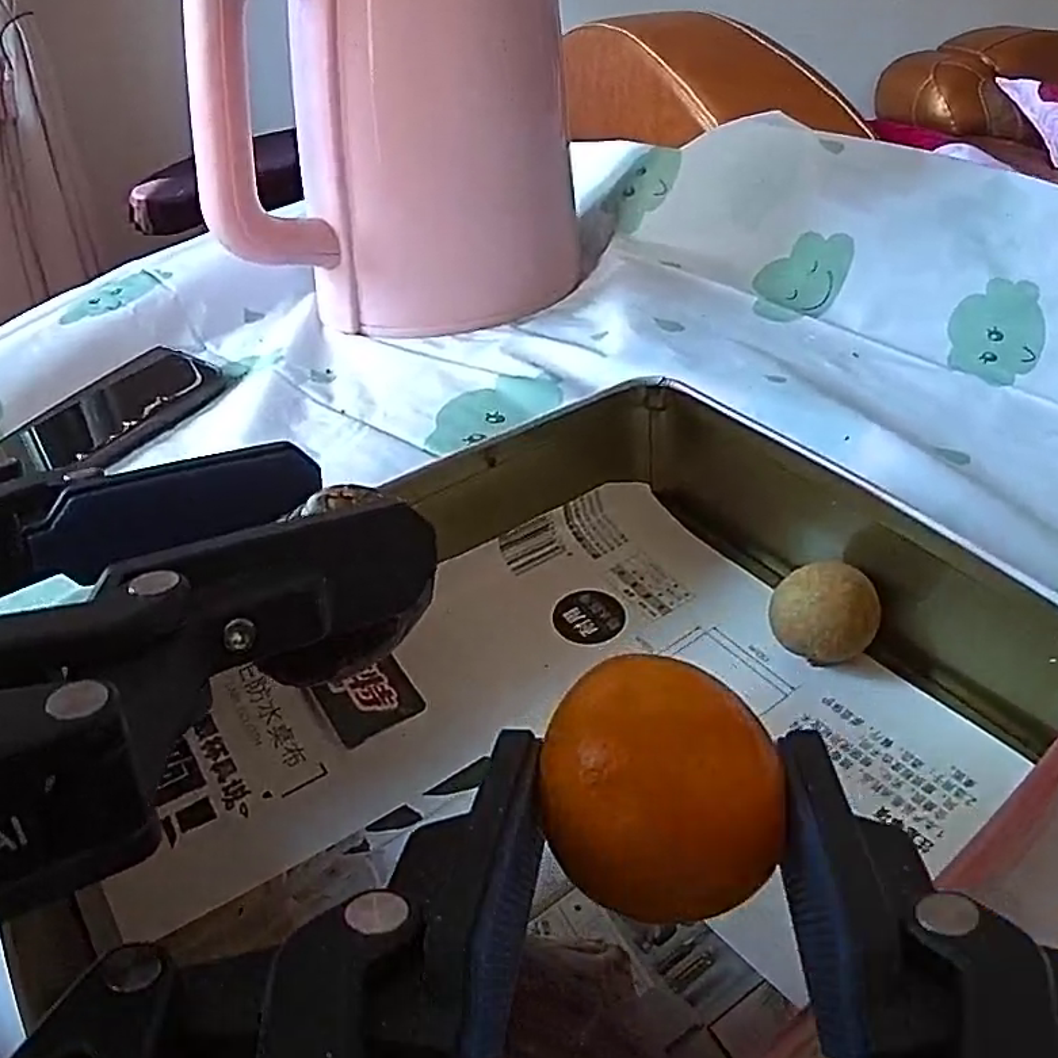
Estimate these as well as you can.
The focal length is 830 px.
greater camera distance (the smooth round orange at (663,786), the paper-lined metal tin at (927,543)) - the paper-lined metal tin
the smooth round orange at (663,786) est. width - 3cm
